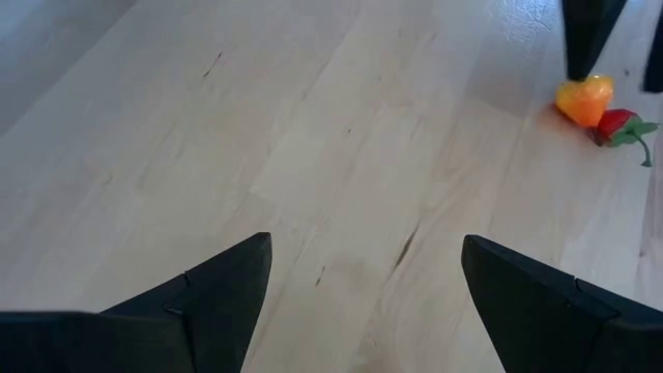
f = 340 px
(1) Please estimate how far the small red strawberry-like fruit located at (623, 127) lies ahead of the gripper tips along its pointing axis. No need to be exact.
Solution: ~0.13 meters
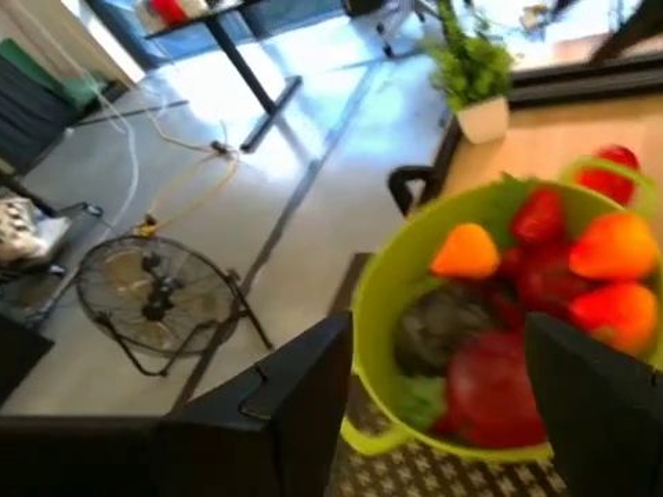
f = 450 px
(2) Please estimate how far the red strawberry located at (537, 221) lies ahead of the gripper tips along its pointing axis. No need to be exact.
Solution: ~0.13 meters
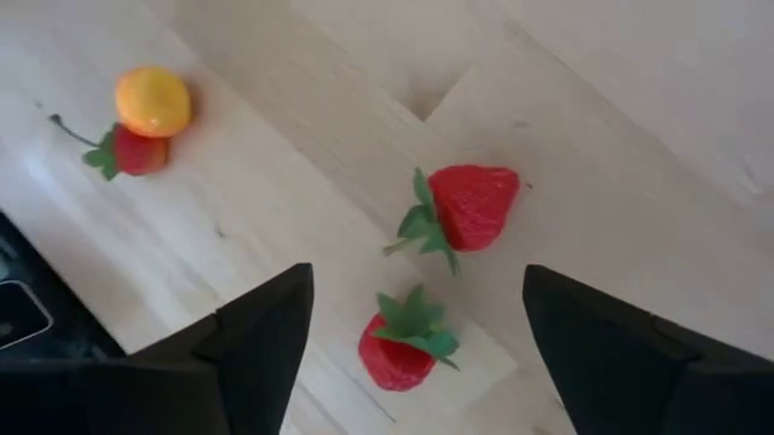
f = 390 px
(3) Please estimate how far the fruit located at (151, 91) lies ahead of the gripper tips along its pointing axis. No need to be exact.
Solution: ~0.08 meters
